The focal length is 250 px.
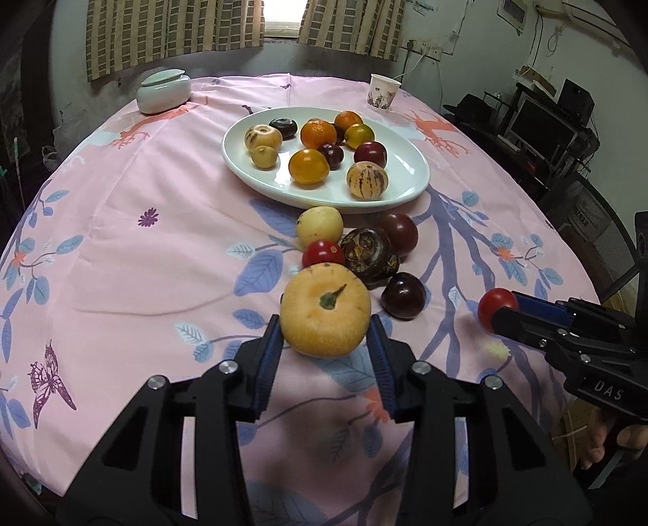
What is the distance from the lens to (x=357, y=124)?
311mm

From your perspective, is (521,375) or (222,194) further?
(222,194)

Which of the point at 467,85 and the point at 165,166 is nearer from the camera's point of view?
the point at 165,166

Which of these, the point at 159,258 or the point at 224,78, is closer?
the point at 159,258

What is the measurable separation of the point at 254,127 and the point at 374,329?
0.271 meters

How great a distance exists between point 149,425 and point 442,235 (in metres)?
0.278

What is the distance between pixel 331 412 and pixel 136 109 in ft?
2.332

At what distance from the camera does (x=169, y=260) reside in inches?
6.98

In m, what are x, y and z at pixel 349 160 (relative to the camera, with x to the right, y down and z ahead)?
(0.034, -0.127, 0.308)

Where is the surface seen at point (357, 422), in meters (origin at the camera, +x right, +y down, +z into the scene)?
(0.019, 0.097, 0.121)

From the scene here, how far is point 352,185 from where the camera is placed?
0.239m

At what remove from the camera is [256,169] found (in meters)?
0.261

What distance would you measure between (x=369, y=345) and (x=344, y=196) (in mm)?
179

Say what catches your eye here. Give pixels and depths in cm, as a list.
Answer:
- round yellow fruit [325, 309]: 10.6 cm

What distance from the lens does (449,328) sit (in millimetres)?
175

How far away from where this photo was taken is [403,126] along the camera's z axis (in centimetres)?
44.4

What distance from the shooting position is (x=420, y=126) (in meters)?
0.459

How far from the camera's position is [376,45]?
2.587 ft
